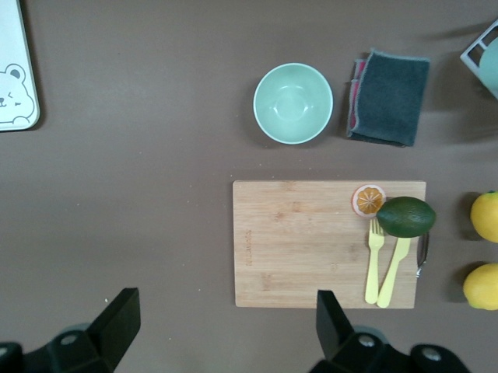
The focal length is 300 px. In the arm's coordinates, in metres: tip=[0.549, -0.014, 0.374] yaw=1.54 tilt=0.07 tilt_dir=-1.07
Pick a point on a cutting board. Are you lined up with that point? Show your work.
Cutting board: pixel (299, 235)
Where the gripper would land: (254, 190)
Error right in the image ~ 0.080 m
Error up in the image ~ -0.081 m
Image right, in the arm's axes = (cos(yaw), sin(yaw)) = (cos(1.54), sin(1.54)) = (0.031, 1.000)
Image up, in the arm's axes = (-sin(yaw), cos(yaw)) = (-1.000, 0.031)
Move = error right * image right + error up * image up = 0.080 * (0.031, 1.000) + (-0.081) * (-1.000, 0.031) = (0.083, 0.077) m
Target = tip + move = (0.549, -0.014) + (0.083, 0.077) = (0.632, 0.063) m
Distance to move = sqrt(0.083**2 + 0.077**2) = 0.113 m
Lined up (within 0.02 m)? 0.113 >= 0.02, so no
